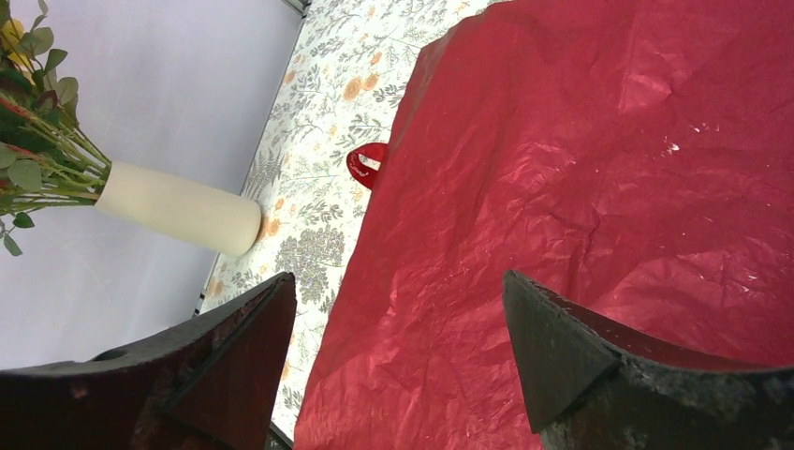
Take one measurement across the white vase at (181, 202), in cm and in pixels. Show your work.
Actual span ≈ 8.3 cm
Opposite edges: (171, 235), (188, 181)
Apparent span = √((188 − 171)² + (235 − 181)²) = 57 px
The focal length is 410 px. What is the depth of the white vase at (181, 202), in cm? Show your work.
Distance = focal length × actual span ÷ apparent span = 410 × 8.3 ÷ 57 = 59.7 cm
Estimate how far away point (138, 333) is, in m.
0.756
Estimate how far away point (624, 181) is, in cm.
29.8
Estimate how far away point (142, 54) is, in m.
0.691
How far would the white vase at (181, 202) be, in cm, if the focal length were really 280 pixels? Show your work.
Distance = focal length × actual span ÷ apparent span = 280 × 8.3 ÷ 57 = 40.8 cm
